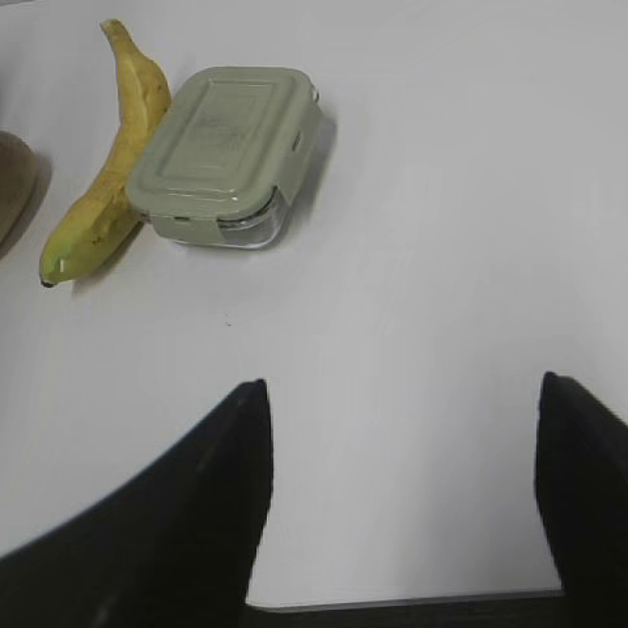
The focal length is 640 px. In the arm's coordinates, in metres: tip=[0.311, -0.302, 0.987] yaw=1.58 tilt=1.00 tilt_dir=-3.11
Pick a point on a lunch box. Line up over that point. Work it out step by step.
Lunch box: pixel (224, 156)
Where the gripper would land: (414, 600)
Error right in the picture ≈ -0.116 m
Error up in the picture ≈ 0.256 m
Picture right, in the arm's axes = (cos(yaw), sin(yaw)) = (cos(1.58), sin(1.58)) = (-0.009, 1.000)
Picture up, in the arm's axes = (-sin(yaw), cos(yaw)) = (-1.000, -0.009)
Move = error right · picture right + error up · picture up = -0.116 · (-0.009, 1.000) + 0.256 · (-1.000, -0.009) = (-0.255, -0.118) m
New position = tip + move = (0.311, -0.302) + (-0.255, -0.118) = (0.056, -0.420) m
Distance to move = √((-0.255)² + (-0.118)²) = 0.281 m
Lined up before moving (within 0.02 m)? 0.281 ≥ 0.02, so no
